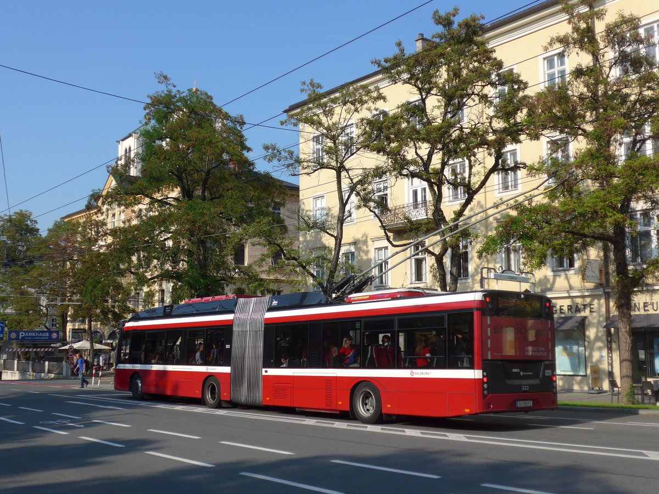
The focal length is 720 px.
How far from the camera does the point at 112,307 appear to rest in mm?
51562

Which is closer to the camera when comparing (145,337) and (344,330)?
(344,330)

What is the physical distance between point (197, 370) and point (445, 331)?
33.6 ft

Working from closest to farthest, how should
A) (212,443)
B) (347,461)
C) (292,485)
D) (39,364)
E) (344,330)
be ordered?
(292,485) < (347,461) < (212,443) < (344,330) < (39,364)

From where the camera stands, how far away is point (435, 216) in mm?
24922

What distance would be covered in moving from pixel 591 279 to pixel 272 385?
14645 millimetres

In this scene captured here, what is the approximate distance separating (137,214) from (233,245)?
11.8m

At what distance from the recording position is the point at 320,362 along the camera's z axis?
17625mm

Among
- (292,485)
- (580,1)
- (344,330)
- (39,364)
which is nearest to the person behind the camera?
(292,485)

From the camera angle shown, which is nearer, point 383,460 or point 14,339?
point 383,460

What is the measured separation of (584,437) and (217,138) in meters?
28.5

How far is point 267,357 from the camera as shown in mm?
19469

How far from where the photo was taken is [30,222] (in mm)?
74188

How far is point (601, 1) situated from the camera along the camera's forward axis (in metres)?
28.0

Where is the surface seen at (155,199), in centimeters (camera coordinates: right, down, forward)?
(-943, -258, 3881)

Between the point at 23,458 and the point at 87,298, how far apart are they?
27.6m

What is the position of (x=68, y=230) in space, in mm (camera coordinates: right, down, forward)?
(-20800, -1290, 57000)

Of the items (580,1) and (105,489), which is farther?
(580,1)

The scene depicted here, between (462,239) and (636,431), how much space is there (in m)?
13.5

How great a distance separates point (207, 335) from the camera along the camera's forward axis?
72.3 feet

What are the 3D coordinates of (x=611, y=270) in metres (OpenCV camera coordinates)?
(10.83, 0.92, 27.48)

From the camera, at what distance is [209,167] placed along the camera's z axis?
38500 mm

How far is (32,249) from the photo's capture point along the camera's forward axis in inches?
2393
